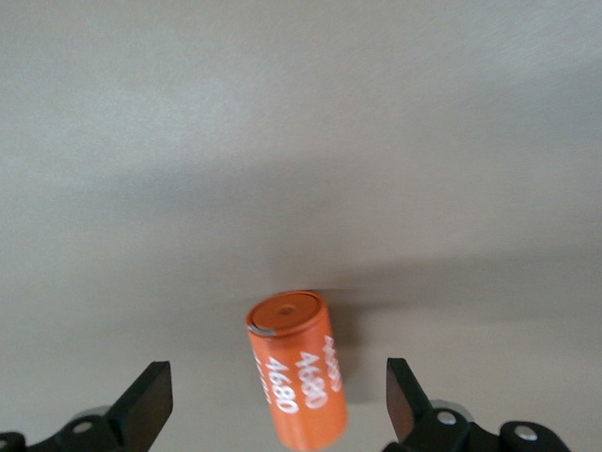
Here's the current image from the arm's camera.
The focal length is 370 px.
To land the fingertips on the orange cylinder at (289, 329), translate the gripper 3mm right, 9mm up and 25mm forward.
